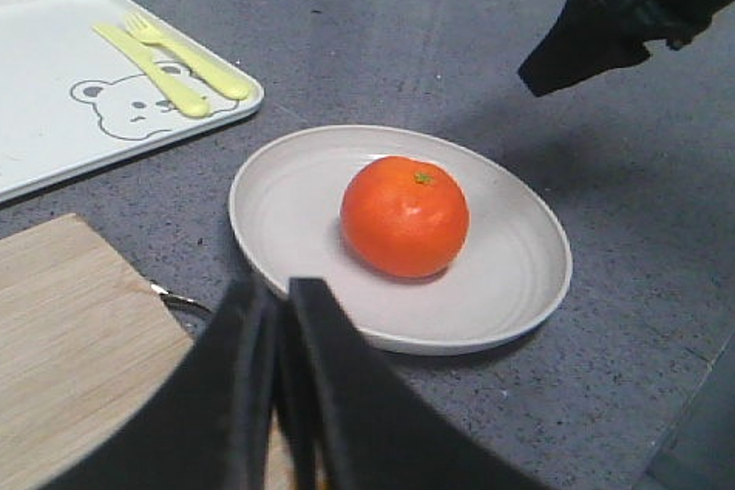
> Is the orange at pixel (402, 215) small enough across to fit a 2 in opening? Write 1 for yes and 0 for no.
0
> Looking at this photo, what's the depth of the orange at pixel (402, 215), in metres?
0.408 m.
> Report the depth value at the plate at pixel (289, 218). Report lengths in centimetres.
46.8 cm.
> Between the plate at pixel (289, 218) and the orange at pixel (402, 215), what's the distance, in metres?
0.085 m.
